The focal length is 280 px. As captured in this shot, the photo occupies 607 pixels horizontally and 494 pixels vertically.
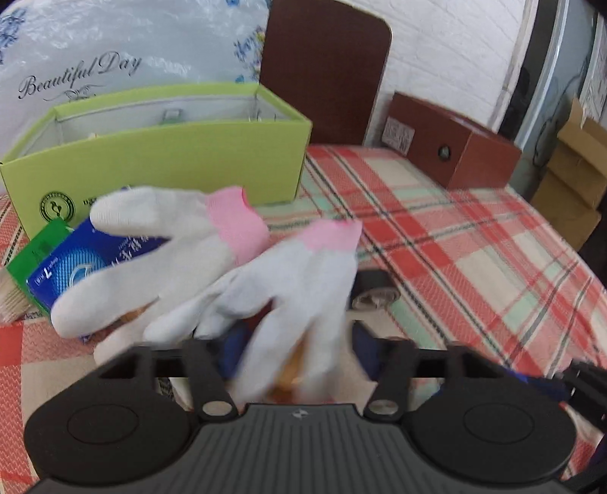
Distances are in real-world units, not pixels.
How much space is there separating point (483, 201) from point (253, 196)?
41.3cm

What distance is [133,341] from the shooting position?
0.117 m

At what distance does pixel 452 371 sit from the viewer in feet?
0.233

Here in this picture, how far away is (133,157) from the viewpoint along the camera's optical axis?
0.177 m

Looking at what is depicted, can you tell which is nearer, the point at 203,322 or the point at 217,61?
the point at 203,322

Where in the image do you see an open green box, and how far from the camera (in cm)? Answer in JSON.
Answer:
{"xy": [158, 152], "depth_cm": 18.5}

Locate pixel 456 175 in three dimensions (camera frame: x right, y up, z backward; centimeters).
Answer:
(24.7, 12.9, -38.3)

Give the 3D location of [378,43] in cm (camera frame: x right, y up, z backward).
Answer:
(12.5, 33.9, -34.0)

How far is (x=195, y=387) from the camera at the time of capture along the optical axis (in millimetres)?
68

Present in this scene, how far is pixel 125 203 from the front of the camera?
4.31 inches

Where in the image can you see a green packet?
(38,247)

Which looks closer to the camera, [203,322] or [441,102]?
[203,322]

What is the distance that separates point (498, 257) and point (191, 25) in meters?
0.488

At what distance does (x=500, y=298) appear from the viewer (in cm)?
25.5

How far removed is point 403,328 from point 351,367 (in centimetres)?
5.9

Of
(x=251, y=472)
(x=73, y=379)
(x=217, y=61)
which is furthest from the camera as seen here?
(x=217, y=61)

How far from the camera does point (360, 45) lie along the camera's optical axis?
33.3 centimetres

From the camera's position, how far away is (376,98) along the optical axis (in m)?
0.414

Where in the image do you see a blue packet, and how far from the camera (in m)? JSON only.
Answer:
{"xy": [76, 266], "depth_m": 0.139}

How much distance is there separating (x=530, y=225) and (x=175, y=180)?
2.029ft
